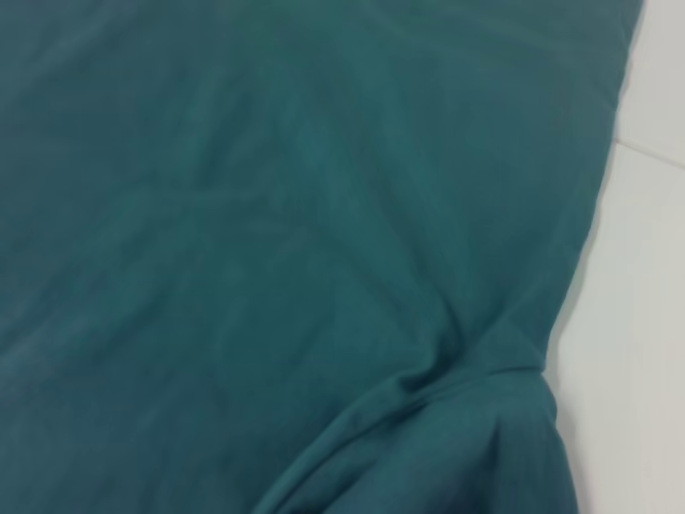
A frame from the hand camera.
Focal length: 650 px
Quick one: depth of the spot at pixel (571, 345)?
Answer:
231 mm
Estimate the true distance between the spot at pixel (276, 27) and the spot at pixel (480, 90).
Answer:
100 mm
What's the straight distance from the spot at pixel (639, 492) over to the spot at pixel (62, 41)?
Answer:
282 mm
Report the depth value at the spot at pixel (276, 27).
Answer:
307 mm
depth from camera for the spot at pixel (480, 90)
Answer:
301 mm
